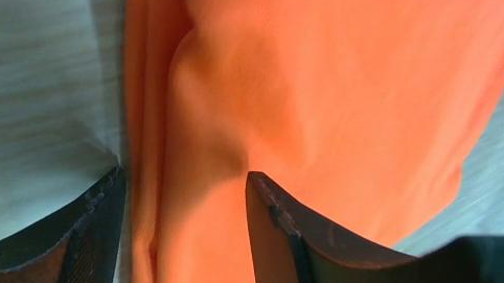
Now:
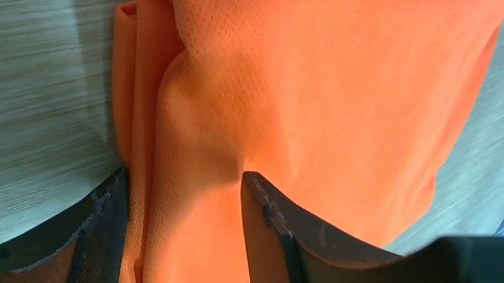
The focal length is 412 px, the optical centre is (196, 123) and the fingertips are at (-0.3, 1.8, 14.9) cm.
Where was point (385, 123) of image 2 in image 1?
[409, 106]
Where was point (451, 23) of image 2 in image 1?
[481, 1]
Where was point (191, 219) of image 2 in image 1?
[205, 204]
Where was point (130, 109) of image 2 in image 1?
[143, 88]
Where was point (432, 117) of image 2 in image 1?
[459, 102]
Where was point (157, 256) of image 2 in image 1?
[170, 243]
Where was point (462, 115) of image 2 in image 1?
[490, 102]
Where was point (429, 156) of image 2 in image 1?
[454, 143]
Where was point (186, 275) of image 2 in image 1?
[201, 261]
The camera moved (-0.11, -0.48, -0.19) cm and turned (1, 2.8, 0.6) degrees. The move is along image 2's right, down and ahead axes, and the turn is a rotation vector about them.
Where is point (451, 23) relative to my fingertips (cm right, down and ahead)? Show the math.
Same point in image 1: (481, 1)
Lens distortion: small, but there's too little parallax to triangulate reliably
Estimated depth ~ 18.1 cm
Right of the camera = (x - centre x) * depth / focal length = (451 - 196) * 18.1 / 412 = 11.2 cm
Down from the camera = (y - centre y) * depth / focal length = (23 - 123) * 18.1 / 412 = -4.4 cm
From the fingertips = (right, down, depth) - fingertips = (11.2, -4.4, 18.1) - (-0.3, 1.8, 14.9) = (11.5, -6.2, 3.2) cm
Between the fingers? no
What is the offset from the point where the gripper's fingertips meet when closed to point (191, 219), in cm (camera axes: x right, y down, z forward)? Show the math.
Same point in image 1: (205, 204)
Lens distortion: small
With the camera's turn undone = (205, 204) rotated by (-1, -2.8, -0.6) degrees = (186, 212)
Parallax in y = 212 - 219 = -7 px, too small to triangulate
Estimated depth ~ 14.8 cm
Right of the camera = (x - centre x) * depth / focal length = (191 - 196) * 14.8 / 412 = -0.2 cm
Down from the camera = (y - centre y) * depth / focal length = (219 - 123) * 14.8 / 412 = 3.4 cm
From the fingertips = (right, down, depth) - fingertips = (-0.2, 3.4, 14.8) - (-0.3, 1.8, 14.9) = (0.1, 1.6, -0.1) cm
Between the fingers? yes
